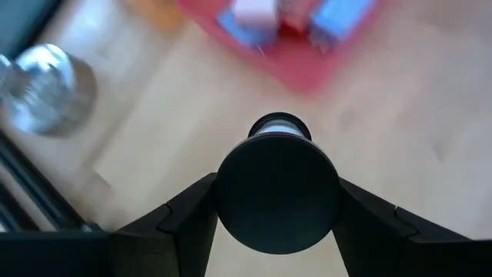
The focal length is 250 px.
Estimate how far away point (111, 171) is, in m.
0.327
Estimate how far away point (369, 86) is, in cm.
25.8
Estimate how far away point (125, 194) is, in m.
0.315
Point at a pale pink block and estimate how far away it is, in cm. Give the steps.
Location: (265, 15)
Edges: (234, 14), (277, 14)
Size in the image = 277 - 234 = 43 px
Physical size ≈ 4.4 cm
Distance = focal length × physical size / size in the image = 250 × 4.4 / 43 = 25.6 cm
